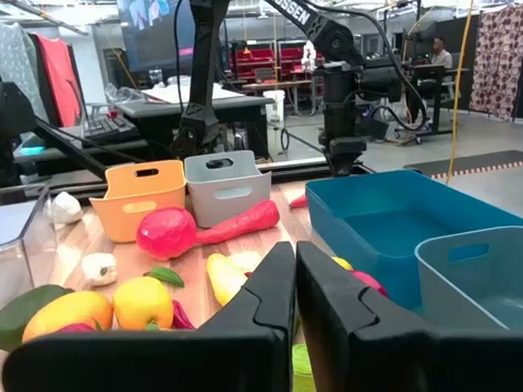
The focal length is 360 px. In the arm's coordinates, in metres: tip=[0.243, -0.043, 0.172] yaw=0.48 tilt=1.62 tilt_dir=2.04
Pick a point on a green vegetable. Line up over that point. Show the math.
Green vegetable: at (10, 321)
Where the gripper would land: below the picture
Error right in the picture ≈ -0.241 m
Error up in the picture ≈ 0.166 m
Picture right, in the arm's axes = (cos(yaw), sin(yaw)) = (cos(0.48), sin(0.48)) = (0.887, 0.462)
Picture up, in the arm's axes = (-sin(yaw), cos(yaw)) = (-0.462, 0.887)
Move = error right · picture right + error up · picture up = -0.241 · (0.887, 0.462) + 0.166 · (-0.462, 0.887) = (-0.290, 0.036) m
New position = tip + move = (0.243, -0.043) + (-0.290, 0.036) = (-0.047, -0.007) m
Distance to move = √((-0.290)² + 0.036²) = 0.292 m
Lined up to begin with (within 0.02 m)? 0.292 ≥ 0.02, so no
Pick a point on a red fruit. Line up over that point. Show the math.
Red fruit: at (167, 229)
Where the gripper would land: below the picture
Error right in the picture ≈ -0.143 m
Error up in the picture ≈ 0.339 m
Picture right, in the arm's axes = (cos(yaw), sin(yaw)) = (cos(0.48), sin(0.48)) = (0.887, 0.462)
Picture up, in the arm's axes = (-sin(yaw), cos(yaw)) = (-0.462, 0.887)
Move = error right · picture right + error up · picture up = -0.143 · (0.887, 0.462) + 0.339 · (-0.462, 0.887) = (-0.283, 0.235) m
New position = tip + move = (0.243, -0.043) + (-0.283, 0.235) = (-0.040, 0.192) m
Distance to move = √((-0.283)² + 0.235²) = 0.368 m
Lined up to begin with (within 0.02 m)? 0.368 ≥ 0.02, so no
